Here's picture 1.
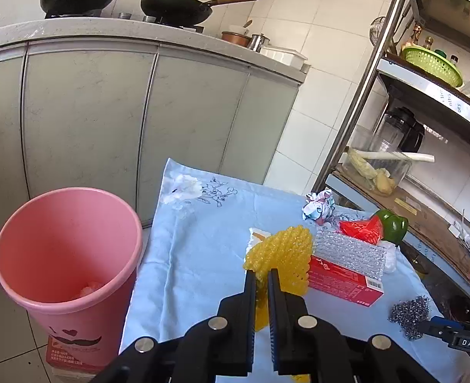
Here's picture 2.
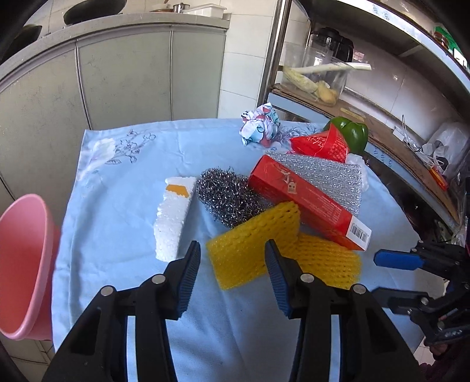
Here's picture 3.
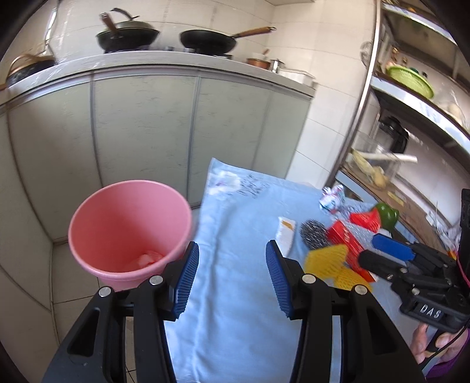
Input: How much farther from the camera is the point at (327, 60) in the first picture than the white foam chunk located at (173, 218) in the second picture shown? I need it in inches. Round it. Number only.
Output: 32
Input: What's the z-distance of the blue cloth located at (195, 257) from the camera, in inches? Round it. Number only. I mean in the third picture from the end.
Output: 12
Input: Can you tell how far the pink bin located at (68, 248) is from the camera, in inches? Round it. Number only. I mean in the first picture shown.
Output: 14
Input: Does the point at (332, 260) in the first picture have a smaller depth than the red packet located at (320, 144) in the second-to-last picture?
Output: no
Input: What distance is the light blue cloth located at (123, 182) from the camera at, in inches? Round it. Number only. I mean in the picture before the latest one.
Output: 7
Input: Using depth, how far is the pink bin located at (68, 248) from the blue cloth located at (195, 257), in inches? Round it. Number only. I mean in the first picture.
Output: 10
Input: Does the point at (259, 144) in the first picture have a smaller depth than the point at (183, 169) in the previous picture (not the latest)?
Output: no
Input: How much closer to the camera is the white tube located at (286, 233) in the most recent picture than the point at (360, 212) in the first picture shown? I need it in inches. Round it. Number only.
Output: 9
